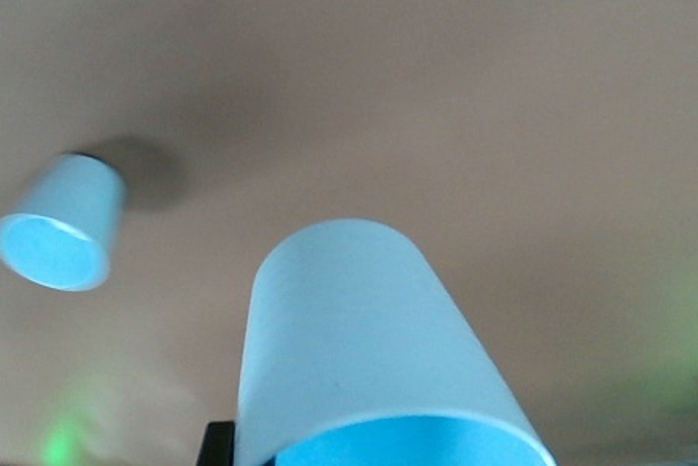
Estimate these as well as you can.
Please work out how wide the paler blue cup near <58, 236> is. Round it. 10 cm, roughly.
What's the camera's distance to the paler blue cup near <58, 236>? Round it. I'd say 44 cm.
